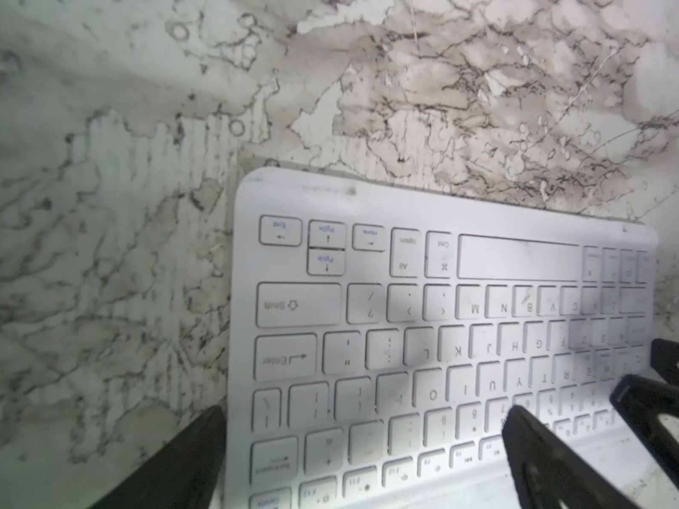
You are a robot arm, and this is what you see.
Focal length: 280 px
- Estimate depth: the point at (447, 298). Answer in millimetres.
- The point at (447, 298) sits about 120 millimetres away.
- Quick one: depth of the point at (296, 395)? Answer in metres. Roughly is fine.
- Close to 0.10 metres.
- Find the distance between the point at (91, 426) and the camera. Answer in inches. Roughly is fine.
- Around 3 inches.
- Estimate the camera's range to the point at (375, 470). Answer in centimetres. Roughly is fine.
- Its depth is about 11 centimetres.
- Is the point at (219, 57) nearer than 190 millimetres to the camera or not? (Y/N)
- Y
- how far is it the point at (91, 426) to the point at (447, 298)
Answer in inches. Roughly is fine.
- About 5 inches.
